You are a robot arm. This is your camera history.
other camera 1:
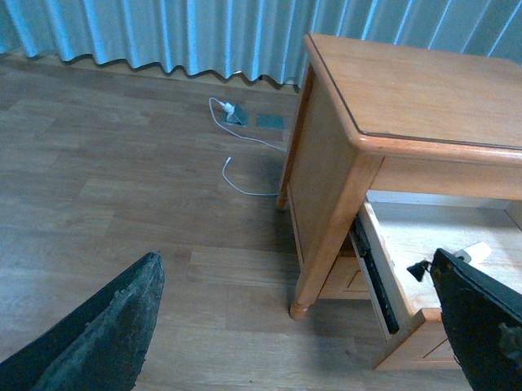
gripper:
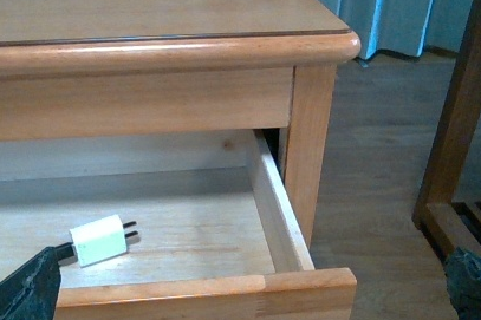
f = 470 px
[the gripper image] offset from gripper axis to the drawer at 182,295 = 0.023 m to the left, 0.140 m down
